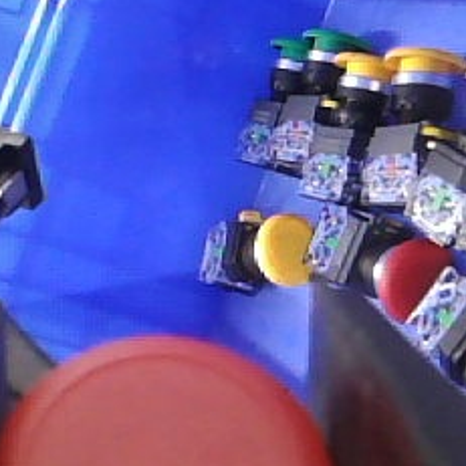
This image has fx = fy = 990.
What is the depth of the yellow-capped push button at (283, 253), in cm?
50.2
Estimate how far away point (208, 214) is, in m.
0.59
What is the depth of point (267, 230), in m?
0.51
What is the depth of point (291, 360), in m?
0.51
